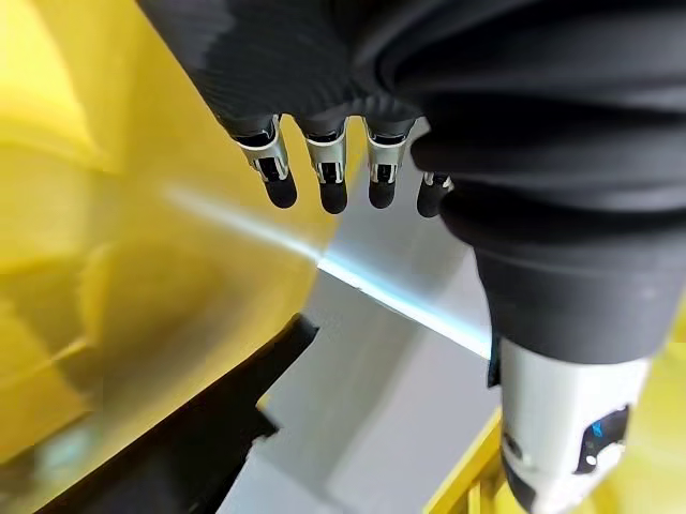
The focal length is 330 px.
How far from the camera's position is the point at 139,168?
0.596ft

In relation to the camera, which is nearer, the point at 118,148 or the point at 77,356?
the point at 118,148

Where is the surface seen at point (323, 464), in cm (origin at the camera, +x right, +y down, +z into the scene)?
(-7.1, 48.8, 87.3)

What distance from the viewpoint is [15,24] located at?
0.107 metres

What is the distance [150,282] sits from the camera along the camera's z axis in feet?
0.776

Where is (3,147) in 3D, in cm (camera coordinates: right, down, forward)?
(-12.9, -4.8, 12.3)

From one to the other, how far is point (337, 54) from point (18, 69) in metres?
0.126

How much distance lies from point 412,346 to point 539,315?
0.762m

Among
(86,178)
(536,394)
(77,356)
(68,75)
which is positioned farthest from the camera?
(77,356)

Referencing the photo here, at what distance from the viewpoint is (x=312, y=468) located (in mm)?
877

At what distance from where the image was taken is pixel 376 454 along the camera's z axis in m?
0.857

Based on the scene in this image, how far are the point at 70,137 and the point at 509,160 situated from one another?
0.575 ft

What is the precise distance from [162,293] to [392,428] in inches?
28.87

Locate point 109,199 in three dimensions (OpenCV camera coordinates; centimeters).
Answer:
(-12.5, -4.0, 17.5)

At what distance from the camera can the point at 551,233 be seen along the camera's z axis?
0.166 feet

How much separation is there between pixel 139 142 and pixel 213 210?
8.6 centimetres

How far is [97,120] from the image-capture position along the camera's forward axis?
148 mm

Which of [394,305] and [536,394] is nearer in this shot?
[536,394]

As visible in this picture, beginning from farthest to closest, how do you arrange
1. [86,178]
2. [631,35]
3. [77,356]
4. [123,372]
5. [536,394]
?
[123,372], [77,356], [86,178], [536,394], [631,35]

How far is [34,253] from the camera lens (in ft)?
0.509

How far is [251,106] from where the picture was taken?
3.40 inches

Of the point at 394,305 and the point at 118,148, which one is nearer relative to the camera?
the point at 118,148

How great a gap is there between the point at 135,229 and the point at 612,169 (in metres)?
0.227
